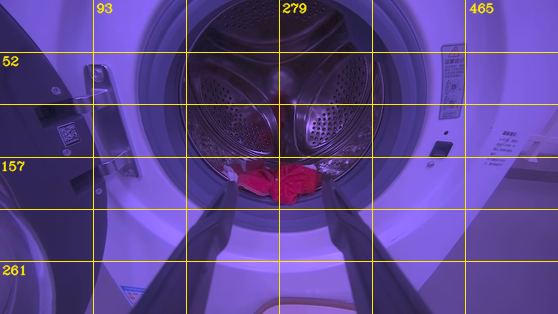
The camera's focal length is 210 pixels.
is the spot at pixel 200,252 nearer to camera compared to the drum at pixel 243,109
Yes

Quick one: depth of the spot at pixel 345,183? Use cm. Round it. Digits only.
35

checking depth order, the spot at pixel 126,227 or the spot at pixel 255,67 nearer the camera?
spot at pixel 126,227

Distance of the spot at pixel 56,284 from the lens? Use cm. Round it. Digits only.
20

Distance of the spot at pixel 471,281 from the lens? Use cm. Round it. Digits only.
63

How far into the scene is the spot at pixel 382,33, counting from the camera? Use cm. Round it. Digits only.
20

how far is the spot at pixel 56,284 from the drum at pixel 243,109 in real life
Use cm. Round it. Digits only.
52

